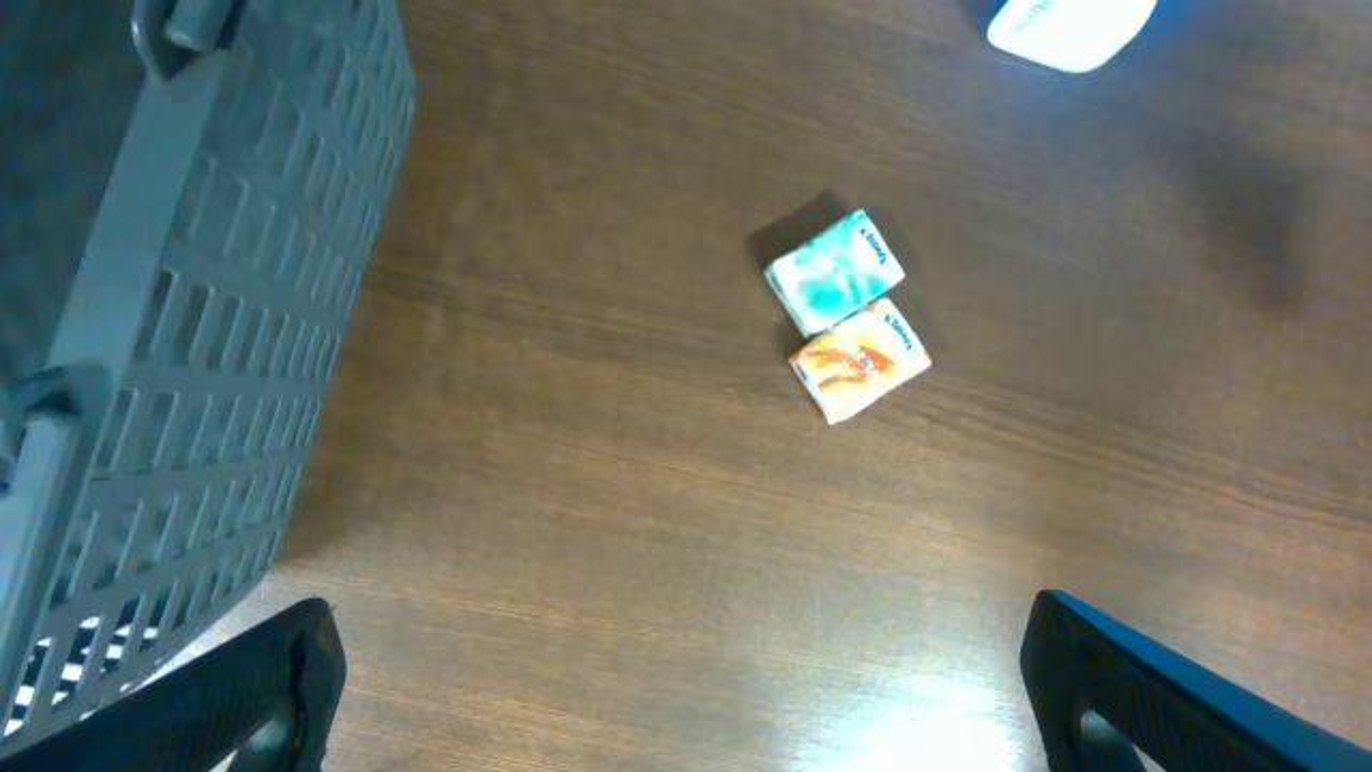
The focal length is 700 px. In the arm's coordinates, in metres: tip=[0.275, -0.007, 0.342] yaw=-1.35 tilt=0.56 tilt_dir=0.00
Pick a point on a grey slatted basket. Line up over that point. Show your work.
Grey slatted basket: at (206, 290)
Where the gripper would land: (610, 486)
Error right in the image ≈ -0.144 m
Error up in the image ≈ 0.077 m
Image right, in the arm's axes = (cos(yaw), sin(yaw)) = (cos(-1.35), sin(-1.35)) = (0.219, -0.976)
Image up, in the arm's axes = (-sin(yaw), cos(yaw)) = (0.976, 0.219)
Move = error right × image right + error up × image up = -0.144 × (0.219, -0.976) + 0.077 × (0.976, 0.219) = (0.044, 0.157) m
Goal = tip + move = (0.275, -0.007) + (0.044, 0.157) = (0.319, 0.150) m
Length of the move = √(0.044² + 0.157²) = 0.163 m
Lined up before moving (within 0.02 m)? 0.163 ≥ 0.02, so no
